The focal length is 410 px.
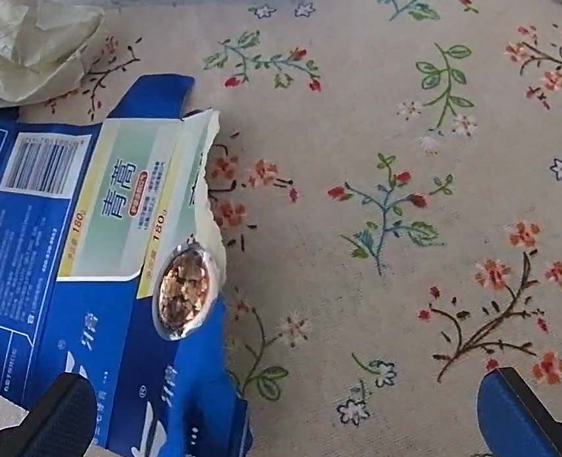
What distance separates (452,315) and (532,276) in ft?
0.099

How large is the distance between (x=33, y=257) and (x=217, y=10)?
0.455 ft

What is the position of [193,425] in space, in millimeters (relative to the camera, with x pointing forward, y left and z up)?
(125, 25, -57)

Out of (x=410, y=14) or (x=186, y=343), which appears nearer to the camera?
(x=186, y=343)

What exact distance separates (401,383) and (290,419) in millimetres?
35

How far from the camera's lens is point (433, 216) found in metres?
0.148

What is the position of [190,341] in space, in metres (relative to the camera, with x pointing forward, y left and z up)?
(0.134, 0.027, -0.033)

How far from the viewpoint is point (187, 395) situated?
0.421 ft

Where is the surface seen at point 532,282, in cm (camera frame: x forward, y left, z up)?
(13.3, -8.1, -1.7)

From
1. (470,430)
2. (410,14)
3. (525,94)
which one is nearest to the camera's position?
(470,430)

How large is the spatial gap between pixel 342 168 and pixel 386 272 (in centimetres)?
4.0

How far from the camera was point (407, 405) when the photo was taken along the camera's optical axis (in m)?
0.129

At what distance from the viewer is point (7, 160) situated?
0.193m

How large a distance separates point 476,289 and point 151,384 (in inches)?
4.23

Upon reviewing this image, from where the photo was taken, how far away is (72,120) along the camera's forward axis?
0.197m

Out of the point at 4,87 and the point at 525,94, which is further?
the point at 4,87

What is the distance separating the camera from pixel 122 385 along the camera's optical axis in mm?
146

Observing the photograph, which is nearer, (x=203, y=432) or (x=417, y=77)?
(x=203, y=432)

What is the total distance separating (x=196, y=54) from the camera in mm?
194

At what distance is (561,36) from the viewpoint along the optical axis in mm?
163

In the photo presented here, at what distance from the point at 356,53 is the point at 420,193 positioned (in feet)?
0.219

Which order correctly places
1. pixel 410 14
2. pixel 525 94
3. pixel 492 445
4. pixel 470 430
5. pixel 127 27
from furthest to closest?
pixel 127 27
pixel 410 14
pixel 525 94
pixel 470 430
pixel 492 445

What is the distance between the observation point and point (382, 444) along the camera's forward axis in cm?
12.7
